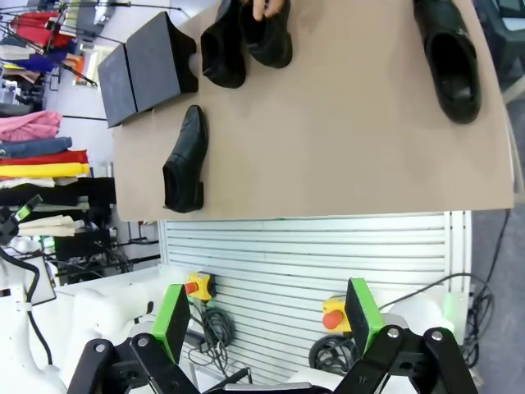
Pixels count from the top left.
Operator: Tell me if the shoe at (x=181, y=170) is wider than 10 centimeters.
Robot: no
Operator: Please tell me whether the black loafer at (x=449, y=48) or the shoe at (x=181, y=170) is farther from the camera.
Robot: The shoe, it's more distant.
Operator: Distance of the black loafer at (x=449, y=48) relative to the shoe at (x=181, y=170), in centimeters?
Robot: Approximately 59.7 centimeters.
